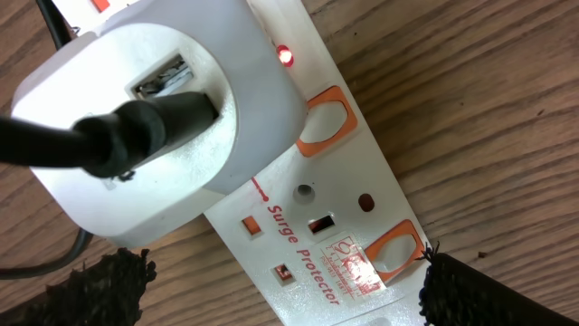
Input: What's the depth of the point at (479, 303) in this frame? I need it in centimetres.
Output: 7.1 cm.
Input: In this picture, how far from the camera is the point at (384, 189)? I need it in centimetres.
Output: 10.0 cm.
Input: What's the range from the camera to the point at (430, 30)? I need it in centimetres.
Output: 10.5 cm.
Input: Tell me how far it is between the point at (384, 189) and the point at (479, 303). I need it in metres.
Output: 0.041 m.
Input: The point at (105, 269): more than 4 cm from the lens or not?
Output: Yes.
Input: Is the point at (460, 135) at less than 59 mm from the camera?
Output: No.
